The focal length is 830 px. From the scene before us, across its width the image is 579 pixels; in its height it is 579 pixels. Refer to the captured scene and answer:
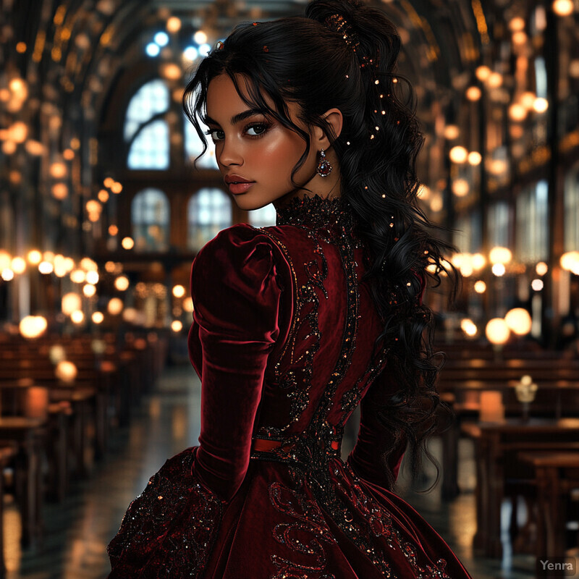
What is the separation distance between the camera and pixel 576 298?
1379cm

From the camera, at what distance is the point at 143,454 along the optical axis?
348 inches

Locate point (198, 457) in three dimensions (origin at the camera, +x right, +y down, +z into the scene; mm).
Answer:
(-130, 241, 1189)

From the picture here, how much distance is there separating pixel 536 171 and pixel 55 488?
40.2 ft

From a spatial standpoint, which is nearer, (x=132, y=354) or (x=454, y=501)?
(x=454, y=501)

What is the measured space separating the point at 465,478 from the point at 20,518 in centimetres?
424

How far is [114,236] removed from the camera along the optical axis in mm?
32500

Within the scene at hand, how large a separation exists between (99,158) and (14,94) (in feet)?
62.8

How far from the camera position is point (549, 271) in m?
14.9

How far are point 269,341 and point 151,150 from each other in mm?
34249

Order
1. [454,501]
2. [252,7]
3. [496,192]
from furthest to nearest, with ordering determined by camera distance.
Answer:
[252,7]
[496,192]
[454,501]

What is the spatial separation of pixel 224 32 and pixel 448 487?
2199cm

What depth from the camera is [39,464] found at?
606cm

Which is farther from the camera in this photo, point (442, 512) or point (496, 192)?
point (496, 192)

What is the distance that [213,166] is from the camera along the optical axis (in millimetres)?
32656

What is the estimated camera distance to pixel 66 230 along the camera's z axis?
85.5 feet

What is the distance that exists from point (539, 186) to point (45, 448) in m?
11.8

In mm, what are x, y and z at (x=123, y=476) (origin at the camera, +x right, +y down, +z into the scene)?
(-1556, 1752, 7770)

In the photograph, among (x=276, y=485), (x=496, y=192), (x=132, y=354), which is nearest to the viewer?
(x=276, y=485)

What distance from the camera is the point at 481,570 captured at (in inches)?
202

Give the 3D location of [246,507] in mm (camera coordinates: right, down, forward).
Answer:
(-62, 316, 1200)

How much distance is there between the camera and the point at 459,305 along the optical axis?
247cm
